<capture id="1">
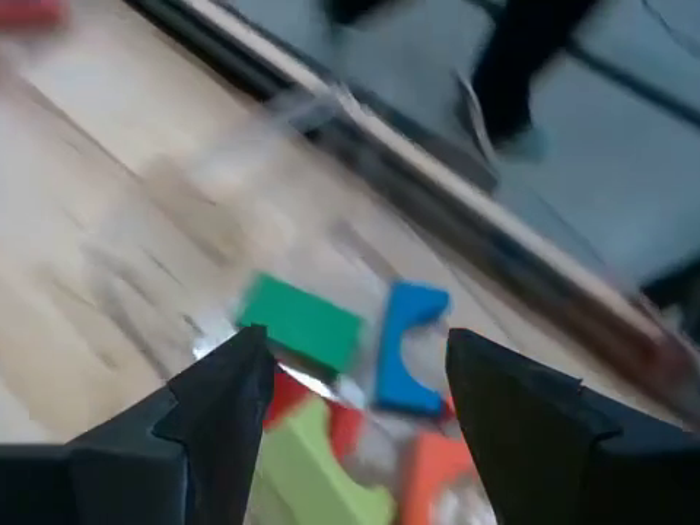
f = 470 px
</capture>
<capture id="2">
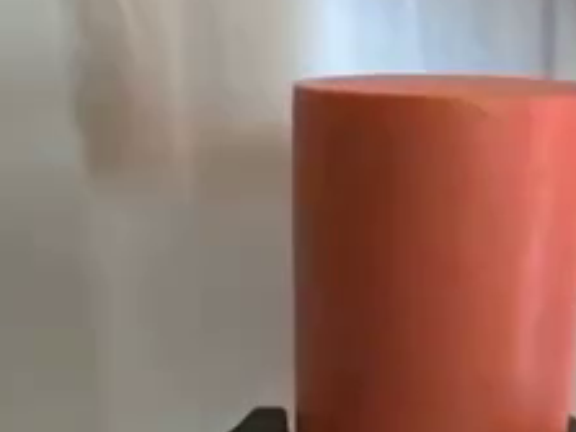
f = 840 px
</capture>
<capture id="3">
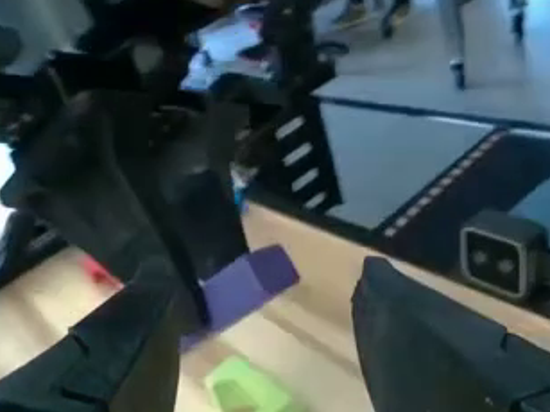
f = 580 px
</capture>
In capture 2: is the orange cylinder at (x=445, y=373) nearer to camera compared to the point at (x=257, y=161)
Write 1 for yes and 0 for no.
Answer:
1
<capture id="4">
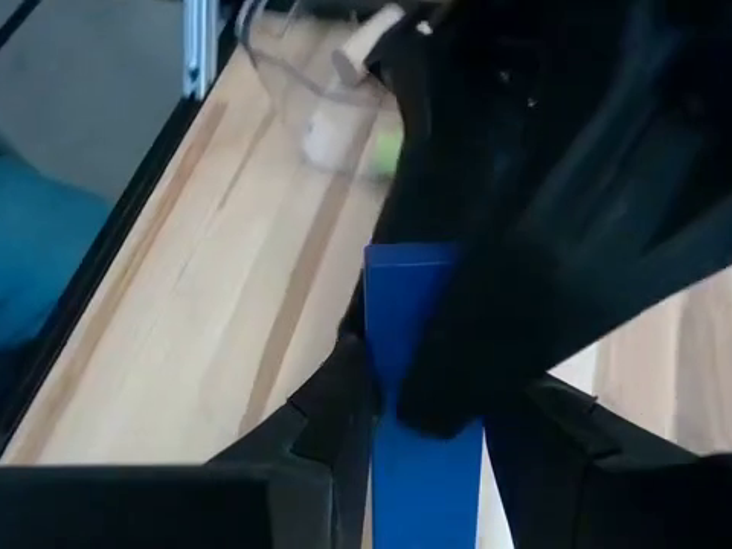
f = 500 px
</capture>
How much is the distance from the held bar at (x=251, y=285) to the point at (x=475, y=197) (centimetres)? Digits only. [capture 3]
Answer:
183.6
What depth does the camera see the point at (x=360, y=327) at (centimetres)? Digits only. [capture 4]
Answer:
11.0
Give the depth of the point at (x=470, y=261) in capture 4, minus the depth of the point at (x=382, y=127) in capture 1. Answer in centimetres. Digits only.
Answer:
-22.8
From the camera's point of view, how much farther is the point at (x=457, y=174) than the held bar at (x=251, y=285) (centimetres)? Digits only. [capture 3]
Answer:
186.2
